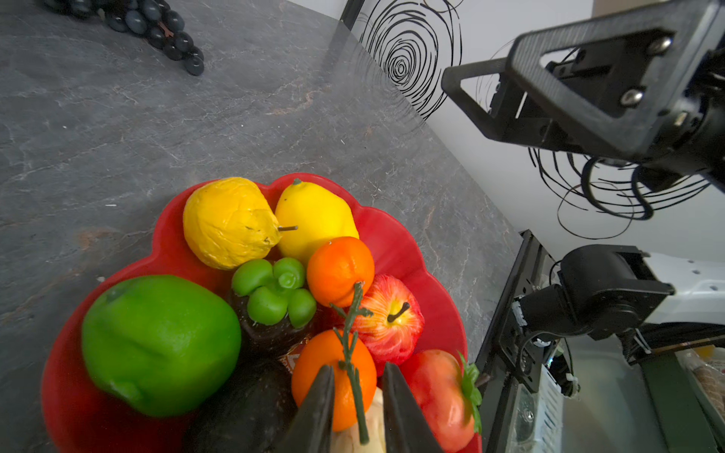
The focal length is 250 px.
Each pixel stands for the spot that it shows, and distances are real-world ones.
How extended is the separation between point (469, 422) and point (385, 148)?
38.1 centimetres

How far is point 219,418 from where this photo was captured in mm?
112

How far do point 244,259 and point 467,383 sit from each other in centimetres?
16.3

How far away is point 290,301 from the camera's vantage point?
149mm

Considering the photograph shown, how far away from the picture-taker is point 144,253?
0.176 metres

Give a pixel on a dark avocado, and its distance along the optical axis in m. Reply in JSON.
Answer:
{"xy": [242, 407], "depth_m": 0.114}

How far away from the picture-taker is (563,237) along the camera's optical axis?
58.0 cm

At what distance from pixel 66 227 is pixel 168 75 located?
0.187 meters

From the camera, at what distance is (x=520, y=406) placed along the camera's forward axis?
28.7cm

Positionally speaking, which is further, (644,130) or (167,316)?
(644,130)

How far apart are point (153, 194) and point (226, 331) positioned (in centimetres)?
14.5

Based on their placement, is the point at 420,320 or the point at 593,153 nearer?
the point at 593,153

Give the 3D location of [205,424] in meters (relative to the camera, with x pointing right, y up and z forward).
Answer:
(-0.068, -0.080, 0.111)

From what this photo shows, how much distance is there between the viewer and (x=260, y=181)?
262mm

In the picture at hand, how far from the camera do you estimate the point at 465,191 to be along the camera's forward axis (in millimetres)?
539

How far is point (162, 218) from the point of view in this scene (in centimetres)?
14.6

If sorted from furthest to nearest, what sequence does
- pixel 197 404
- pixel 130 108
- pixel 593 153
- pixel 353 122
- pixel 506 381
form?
1. pixel 353 122
2. pixel 506 381
3. pixel 130 108
4. pixel 593 153
5. pixel 197 404

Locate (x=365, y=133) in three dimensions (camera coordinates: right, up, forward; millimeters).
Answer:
(9, 155, 435)
